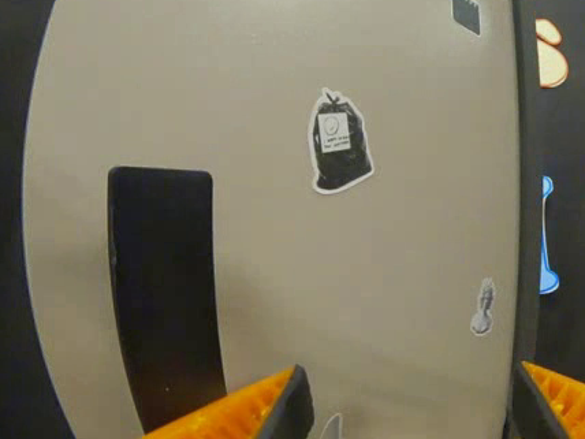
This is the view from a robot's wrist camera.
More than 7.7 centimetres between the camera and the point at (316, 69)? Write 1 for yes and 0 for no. 1
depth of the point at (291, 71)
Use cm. About 18.0 centimetres.
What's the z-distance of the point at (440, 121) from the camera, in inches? Close to 9.8 inches.
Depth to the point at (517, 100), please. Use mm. 320 millimetres or so.
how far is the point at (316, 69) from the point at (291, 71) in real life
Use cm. About 1.4 centimetres apart.
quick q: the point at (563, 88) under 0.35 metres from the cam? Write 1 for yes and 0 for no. 0
